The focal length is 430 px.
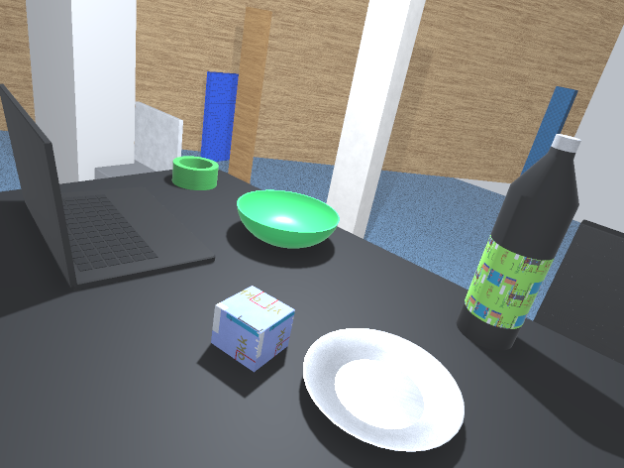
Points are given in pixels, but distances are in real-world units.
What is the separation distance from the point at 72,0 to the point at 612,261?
2.685 metres

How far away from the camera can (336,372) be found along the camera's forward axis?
531mm

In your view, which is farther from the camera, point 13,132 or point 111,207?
point 111,207

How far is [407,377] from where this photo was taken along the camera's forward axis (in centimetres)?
54.7

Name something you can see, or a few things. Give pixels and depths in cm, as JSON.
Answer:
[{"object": "plate", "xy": [383, 390], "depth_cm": 51.9}, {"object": "box", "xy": [252, 327], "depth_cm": 49.3}, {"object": "laptop", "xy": [95, 218], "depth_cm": 75.3}]

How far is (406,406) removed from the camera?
50.3 cm

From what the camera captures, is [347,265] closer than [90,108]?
Yes

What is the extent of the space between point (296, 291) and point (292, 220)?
0.820ft

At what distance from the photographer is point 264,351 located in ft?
1.686

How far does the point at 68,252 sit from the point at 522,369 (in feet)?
2.083

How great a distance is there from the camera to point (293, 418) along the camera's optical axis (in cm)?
46.1

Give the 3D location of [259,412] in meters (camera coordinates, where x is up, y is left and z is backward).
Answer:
(-0.190, 0.056, -0.460)

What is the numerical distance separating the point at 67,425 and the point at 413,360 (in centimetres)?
39.5

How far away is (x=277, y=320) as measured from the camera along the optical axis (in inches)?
20.20

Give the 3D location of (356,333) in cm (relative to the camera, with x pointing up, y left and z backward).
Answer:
(-13.4, -5.9, -58.4)

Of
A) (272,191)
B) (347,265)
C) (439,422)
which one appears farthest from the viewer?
(272,191)

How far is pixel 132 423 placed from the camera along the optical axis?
0.421m

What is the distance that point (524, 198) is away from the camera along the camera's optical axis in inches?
22.17
